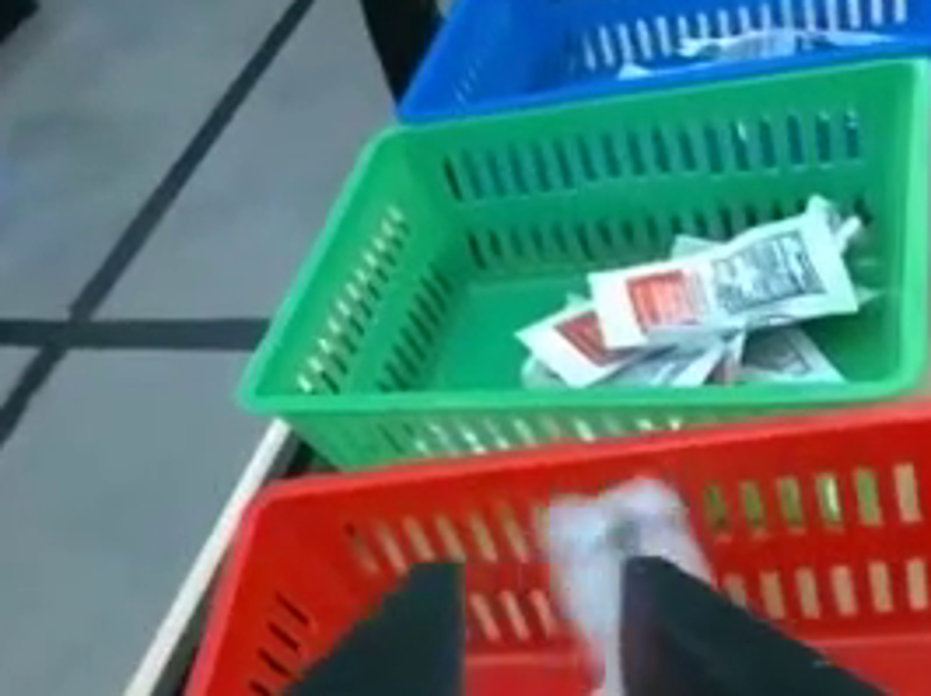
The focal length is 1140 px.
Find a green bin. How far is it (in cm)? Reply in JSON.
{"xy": [495, 204], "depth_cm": 33.6}
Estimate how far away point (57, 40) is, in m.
3.16
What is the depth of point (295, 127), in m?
2.31
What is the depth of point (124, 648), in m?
1.50
